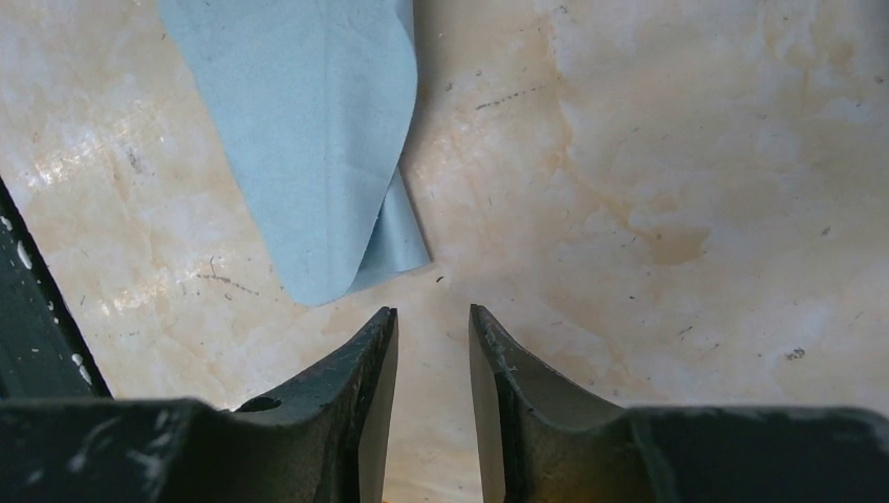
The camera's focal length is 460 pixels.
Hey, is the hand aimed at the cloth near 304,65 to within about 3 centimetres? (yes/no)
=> no
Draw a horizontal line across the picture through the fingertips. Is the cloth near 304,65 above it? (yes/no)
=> yes
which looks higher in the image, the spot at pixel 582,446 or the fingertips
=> the fingertips
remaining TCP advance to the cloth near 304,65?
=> 3.6 inches
